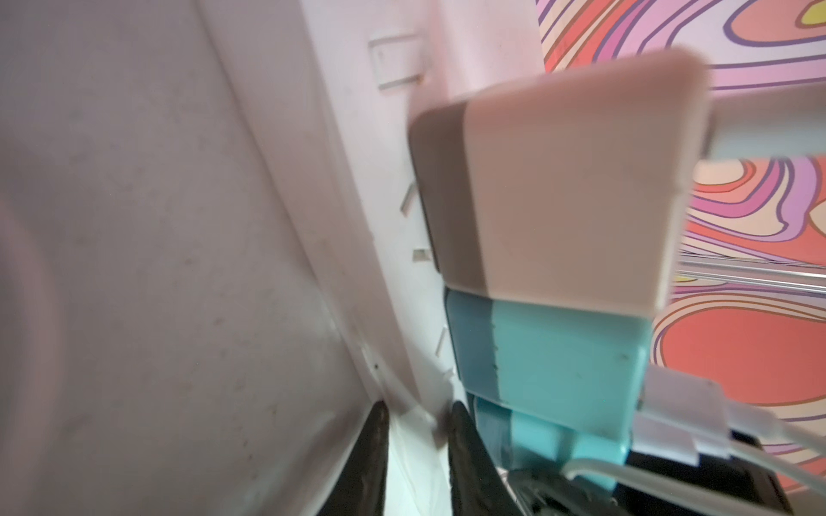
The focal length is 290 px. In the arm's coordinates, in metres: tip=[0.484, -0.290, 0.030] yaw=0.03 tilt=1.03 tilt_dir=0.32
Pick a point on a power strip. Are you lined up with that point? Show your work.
Power strip: at (383, 201)
Going straight down, the gripper lands at: (415, 416)
Error right in the picture ≈ -0.019 m
Error up in the picture ≈ 0.067 m
Picture right, in the arm's axes = (cos(yaw), sin(yaw)) = (cos(0.03), sin(0.03)) = (1.000, 0.030)
Picture up, in the arm's axes = (-sin(yaw), cos(yaw)) = (-0.030, 1.000)
Move = error right * picture right + error up * picture up = -0.019 * (1.000, 0.030) + 0.067 * (-0.030, 1.000) = (-0.021, 0.066) m
Target = tip + move = (0.484, -0.290) + (-0.021, 0.066) = (0.463, -0.224) m
Length of the move = sqrt((-0.021)^2 + 0.066^2) = 0.069 m
Lined up (within 0.02 m)? 0.069 >= 0.02, so no
